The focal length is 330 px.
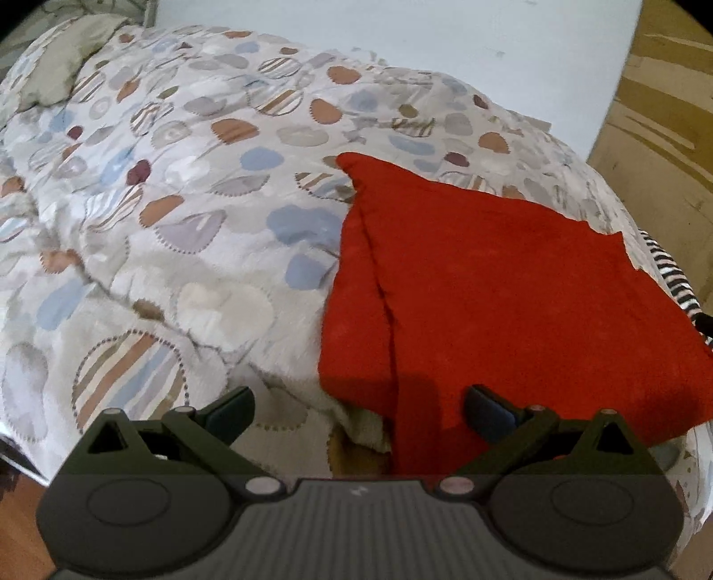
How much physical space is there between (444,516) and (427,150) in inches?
18.54

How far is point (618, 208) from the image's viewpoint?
53.7 centimetres

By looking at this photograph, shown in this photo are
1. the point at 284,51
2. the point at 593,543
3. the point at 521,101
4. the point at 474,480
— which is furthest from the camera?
the point at 521,101

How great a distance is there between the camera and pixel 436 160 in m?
0.412

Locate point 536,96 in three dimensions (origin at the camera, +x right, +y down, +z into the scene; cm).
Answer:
(78.3, -94.7, 108.9)

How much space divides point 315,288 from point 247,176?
0.162m

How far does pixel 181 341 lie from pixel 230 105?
35.1 centimetres

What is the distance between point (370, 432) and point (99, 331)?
17.9 cm

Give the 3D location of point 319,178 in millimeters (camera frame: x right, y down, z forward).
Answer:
(-40, -130, 311)

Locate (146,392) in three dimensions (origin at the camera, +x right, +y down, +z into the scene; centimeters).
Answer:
(-11.7, 4.5, 15.0)

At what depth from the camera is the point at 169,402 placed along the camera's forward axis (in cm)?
14.9

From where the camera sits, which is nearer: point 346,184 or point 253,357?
point 253,357

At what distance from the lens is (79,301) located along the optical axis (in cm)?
17.2

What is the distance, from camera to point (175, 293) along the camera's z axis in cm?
19.5

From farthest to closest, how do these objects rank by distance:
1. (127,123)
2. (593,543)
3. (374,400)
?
(127,123) > (374,400) > (593,543)

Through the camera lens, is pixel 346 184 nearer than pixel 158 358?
No

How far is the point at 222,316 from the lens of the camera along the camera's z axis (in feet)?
0.626

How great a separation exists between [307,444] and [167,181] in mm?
301

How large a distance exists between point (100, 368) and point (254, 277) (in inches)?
4.66

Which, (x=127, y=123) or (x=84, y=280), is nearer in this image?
(x=84, y=280)

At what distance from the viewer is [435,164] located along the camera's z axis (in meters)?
0.403

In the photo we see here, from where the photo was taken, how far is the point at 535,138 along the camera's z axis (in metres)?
0.576

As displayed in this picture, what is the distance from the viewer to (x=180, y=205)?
256mm
